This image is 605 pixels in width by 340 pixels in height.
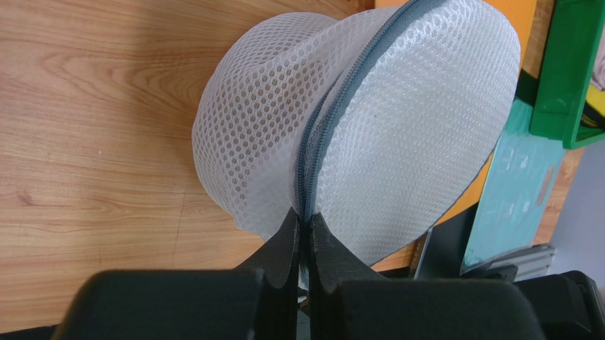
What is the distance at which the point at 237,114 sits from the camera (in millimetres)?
147

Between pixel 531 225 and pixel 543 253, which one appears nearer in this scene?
pixel 531 225

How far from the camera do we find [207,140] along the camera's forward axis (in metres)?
0.16

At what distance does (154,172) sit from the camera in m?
0.21

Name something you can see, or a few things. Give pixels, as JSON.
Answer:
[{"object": "mesh wall", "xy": [277, 99]}]

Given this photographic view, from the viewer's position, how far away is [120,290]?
3.2cm

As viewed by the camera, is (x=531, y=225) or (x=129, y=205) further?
(x=531, y=225)

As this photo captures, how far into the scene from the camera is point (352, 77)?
0.362 feet

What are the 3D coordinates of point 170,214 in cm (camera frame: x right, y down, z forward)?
(-10.0, 3.1, 22.4)

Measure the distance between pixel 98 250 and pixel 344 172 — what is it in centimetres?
18.0

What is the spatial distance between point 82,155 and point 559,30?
1.888 ft

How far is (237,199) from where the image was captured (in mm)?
157

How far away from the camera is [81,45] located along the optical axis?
17.1 cm

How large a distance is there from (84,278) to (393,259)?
1.031 ft

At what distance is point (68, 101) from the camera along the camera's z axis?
0.574 ft

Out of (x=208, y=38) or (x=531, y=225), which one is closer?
(x=208, y=38)

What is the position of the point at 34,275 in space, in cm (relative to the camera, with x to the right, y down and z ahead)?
(-17.0, 6.4, 18.9)

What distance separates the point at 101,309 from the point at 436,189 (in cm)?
18.0
